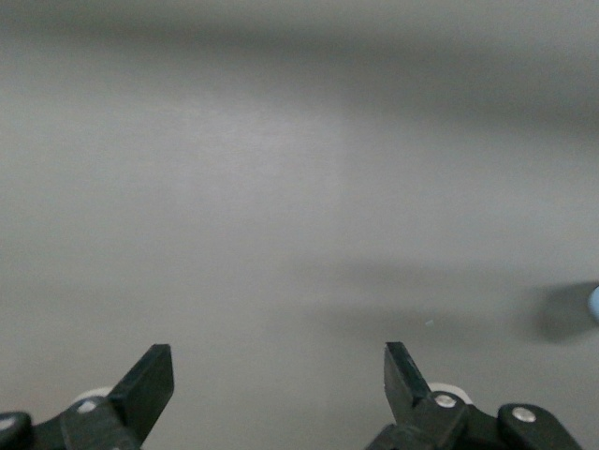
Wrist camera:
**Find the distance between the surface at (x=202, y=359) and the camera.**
about 520 mm

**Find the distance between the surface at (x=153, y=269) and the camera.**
about 509 mm

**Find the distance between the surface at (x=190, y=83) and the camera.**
about 477 mm

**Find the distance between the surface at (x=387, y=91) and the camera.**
about 466 mm

